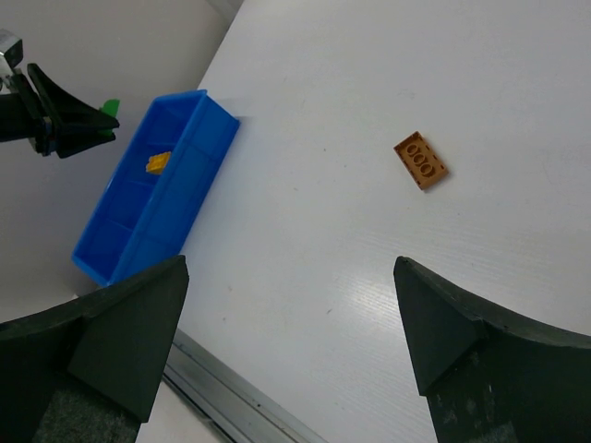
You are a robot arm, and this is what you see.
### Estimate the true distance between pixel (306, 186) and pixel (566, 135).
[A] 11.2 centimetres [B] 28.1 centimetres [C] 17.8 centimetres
B

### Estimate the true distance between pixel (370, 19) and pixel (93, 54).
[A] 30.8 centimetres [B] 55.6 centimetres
B

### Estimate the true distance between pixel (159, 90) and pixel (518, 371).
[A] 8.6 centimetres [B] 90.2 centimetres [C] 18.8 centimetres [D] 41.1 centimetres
B

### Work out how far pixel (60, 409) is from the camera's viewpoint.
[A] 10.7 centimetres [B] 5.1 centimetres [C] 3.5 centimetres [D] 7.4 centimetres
D

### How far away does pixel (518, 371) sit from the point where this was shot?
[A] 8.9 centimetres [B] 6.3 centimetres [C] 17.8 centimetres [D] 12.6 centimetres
B

